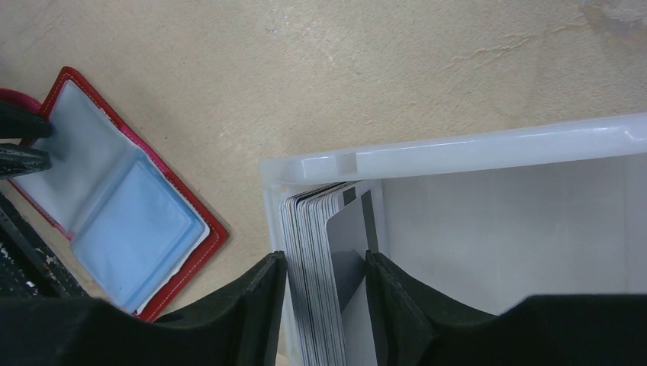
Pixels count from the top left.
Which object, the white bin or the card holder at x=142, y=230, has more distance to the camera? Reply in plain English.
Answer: From the camera's viewpoint, the farther of the white bin and the card holder at x=142, y=230 is the card holder.
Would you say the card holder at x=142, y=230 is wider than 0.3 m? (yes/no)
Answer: no
